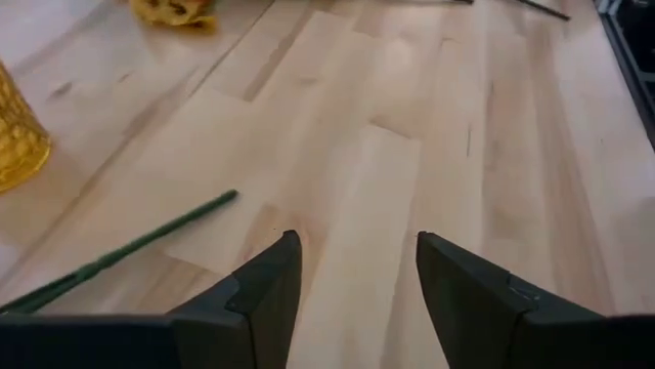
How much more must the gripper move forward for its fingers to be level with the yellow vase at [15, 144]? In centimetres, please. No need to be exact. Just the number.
8
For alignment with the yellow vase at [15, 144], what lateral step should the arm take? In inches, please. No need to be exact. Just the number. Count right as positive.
-7
